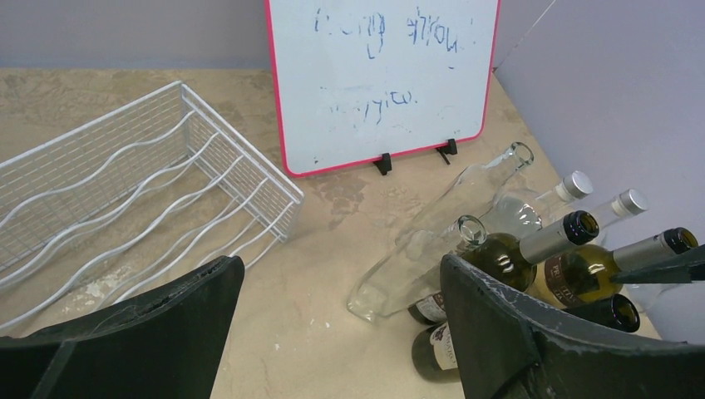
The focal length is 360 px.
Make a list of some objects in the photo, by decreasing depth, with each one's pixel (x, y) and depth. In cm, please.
- black stand: [451, 148]; 67.7 cm
- black stand: [384, 165]; 61.5 cm
- whiteboard: [357, 81]; 54.2 cm
- clear glass bottle: [520, 213]; 49.7 cm
- clear glass bottle: [630, 203]; 45.3 cm
- clear glass bottle: [472, 192]; 42.7 cm
- white wire rack: [61, 193]; 41.2 cm
- clear glass bottle: [401, 278]; 38.9 cm
- clear glass bottle: [510, 259]; 36.9 cm

